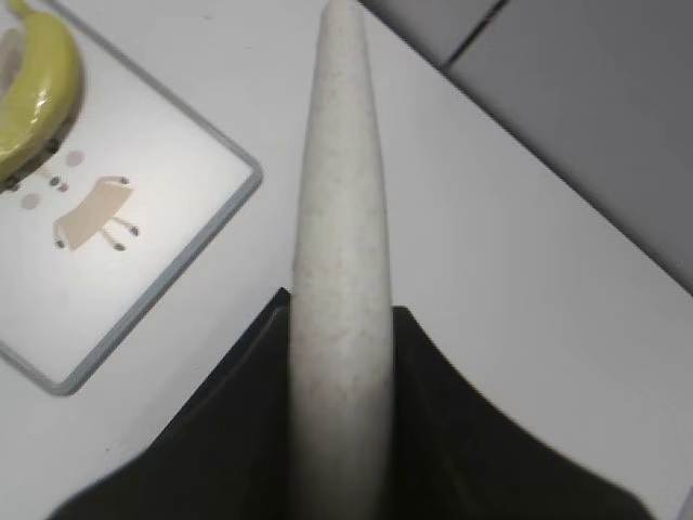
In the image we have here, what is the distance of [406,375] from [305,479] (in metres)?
0.024

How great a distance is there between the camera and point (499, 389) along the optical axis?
1.451ft

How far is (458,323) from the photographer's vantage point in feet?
1.457

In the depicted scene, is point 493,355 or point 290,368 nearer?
point 290,368

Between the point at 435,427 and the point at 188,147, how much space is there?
14.84 inches

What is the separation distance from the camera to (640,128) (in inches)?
15.62

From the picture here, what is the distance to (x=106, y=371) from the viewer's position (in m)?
0.380

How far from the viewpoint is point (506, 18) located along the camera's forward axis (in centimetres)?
40.1

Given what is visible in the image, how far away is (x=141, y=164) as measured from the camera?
401 millimetres

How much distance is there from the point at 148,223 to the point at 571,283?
35.8 centimetres

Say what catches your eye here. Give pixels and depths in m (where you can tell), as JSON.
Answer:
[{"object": "whitish speckled toy knife", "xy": [341, 163]}, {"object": "board", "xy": [164, 249], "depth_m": 0.394}]

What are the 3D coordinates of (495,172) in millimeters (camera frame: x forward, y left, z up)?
(475, -131, 60)

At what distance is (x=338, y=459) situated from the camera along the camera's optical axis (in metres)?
0.089

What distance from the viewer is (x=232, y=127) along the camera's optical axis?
42.7cm

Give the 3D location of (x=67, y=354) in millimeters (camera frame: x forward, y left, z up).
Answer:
(370, 194, -79)

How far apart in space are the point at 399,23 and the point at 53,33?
275 millimetres

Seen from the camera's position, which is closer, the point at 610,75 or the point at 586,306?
the point at 610,75

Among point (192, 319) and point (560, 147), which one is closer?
point (192, 319)
